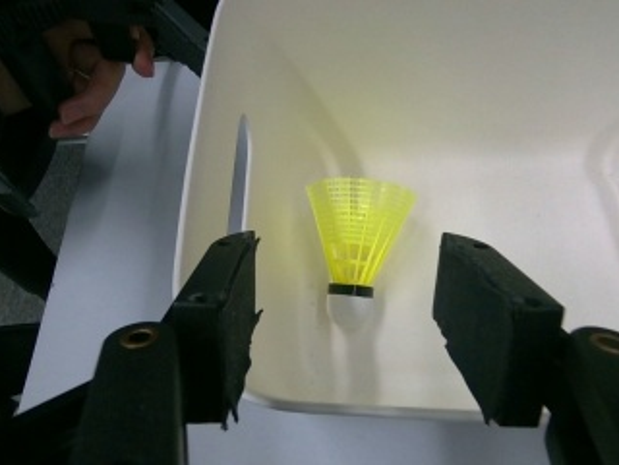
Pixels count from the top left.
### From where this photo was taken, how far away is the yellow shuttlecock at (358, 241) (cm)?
23.3 cm

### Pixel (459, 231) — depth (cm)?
27.3 cm

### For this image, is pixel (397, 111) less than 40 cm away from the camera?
yes

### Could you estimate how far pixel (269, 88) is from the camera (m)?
0.216 m

